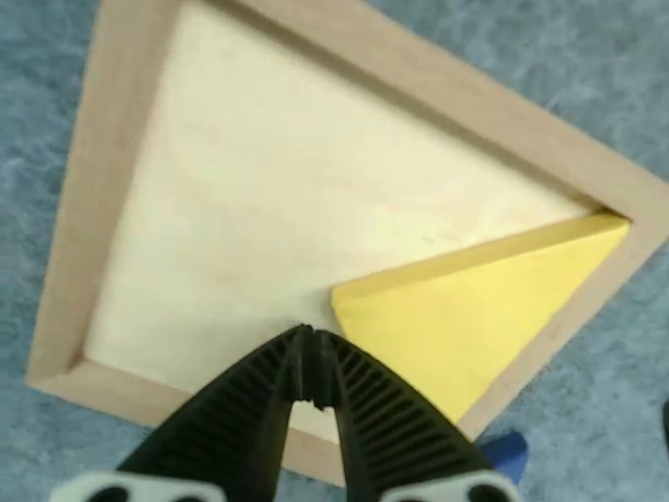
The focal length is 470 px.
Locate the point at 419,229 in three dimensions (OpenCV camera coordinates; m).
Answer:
(0.017, -0.005, 0.111)

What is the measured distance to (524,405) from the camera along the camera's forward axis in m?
0.14

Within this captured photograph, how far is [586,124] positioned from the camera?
0.10 meters

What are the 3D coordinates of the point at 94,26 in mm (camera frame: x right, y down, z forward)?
(-49, -44, 91)

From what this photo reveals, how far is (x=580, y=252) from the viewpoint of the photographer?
10.6 cm

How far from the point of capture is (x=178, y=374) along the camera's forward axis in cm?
13.2

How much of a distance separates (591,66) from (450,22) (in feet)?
0.10

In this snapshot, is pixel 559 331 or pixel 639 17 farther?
pixel 559 331

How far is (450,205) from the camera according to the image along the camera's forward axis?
10.8cm

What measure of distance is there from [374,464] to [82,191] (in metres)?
0.08

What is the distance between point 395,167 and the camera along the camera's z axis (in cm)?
10.4

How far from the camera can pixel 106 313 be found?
121 mm

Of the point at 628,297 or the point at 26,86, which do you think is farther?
the point at 628,297

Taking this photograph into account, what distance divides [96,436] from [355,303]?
10.3cm

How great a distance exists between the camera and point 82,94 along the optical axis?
0.322 ft

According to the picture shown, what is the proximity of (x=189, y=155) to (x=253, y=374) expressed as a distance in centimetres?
4.9
